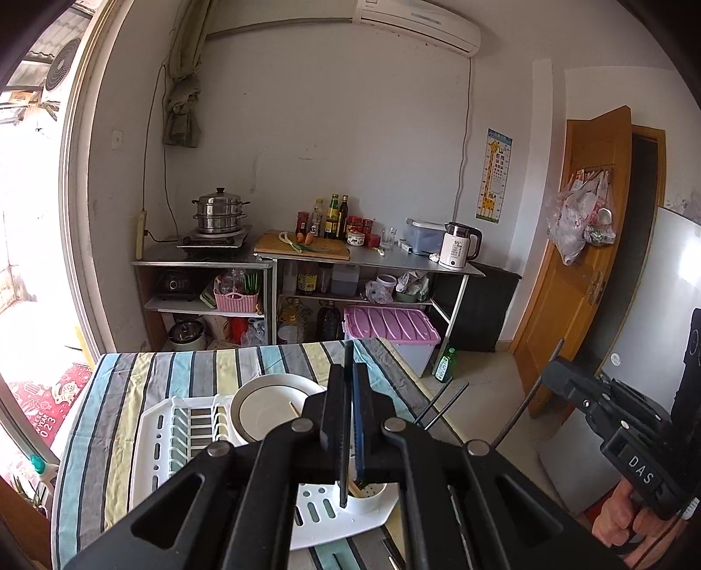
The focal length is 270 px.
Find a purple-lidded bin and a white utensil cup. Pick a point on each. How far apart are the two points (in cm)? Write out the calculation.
Purple-lidded bin: pixel (390, 327), depth ≈ 149.5 cm
White utensil cup: pixel (368, 504), depth ≈ 26.5 cm
Difference across the image ≈ 24.5 cm
Depth difference = 149.5 − 26.5 = 123.0 cm
Straight-line distance = √(difference across the image² + depth difference²) = √(24.5² + 123.0²) = 125.4 cm
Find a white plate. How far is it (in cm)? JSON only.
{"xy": [267, 408], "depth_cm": 37.5}
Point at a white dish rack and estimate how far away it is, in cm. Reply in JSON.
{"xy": [162, 430], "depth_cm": 33.2}
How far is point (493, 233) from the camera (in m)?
1.741
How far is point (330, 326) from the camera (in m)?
1.660
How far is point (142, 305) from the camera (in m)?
1.106
